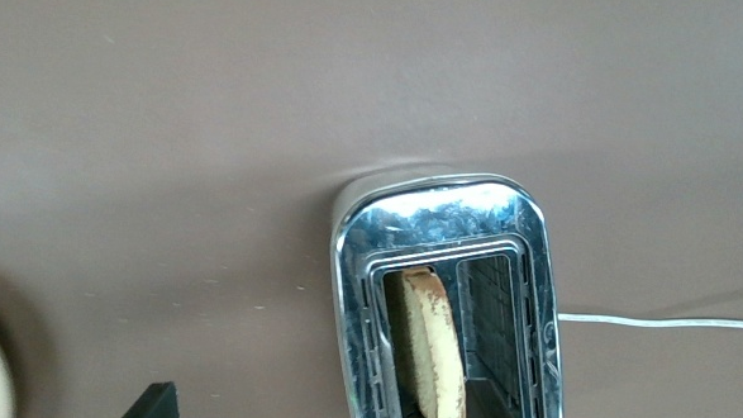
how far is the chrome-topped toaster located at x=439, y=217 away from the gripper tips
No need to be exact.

0.19 metres from the fingertips.

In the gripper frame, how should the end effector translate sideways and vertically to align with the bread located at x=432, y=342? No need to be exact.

The alignment correction needed for the bread located at x=432, y=342 in the gripper frame is 0.06 metres to the right and 0.05 metres down.

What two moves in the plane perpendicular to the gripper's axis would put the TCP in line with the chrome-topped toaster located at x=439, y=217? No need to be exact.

Move the gripper 0.07 metres to the right and 0.04 metres up.

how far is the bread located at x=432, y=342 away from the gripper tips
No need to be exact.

0.17 metres from the fingertips.

